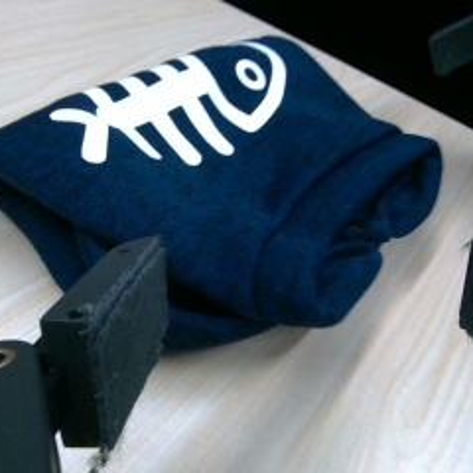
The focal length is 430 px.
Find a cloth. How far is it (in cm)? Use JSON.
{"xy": [217, 152], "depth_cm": 21.9}
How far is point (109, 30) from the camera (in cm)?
36.1
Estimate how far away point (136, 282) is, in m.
0.080
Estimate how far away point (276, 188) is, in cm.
21.6
